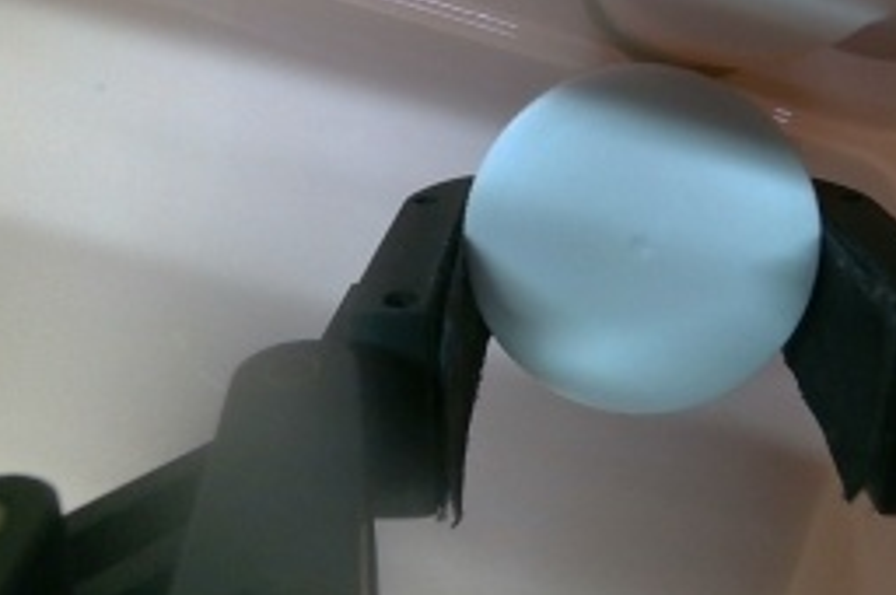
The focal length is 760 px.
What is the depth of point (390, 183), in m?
0.15
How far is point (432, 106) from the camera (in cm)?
15.2
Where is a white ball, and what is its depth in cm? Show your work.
Pixel: (642, 218)
Opposite edges: (485, 162), (795, 317)
Span in pixels = √((795 - 485)² + (317 - 162)²) = 347 px
Real span ≈ 3.8 cm
Distance = focal length × real span / span in pixels = 760 × 3.8 / 347 = 8.3 cm
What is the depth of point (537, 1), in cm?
14.2
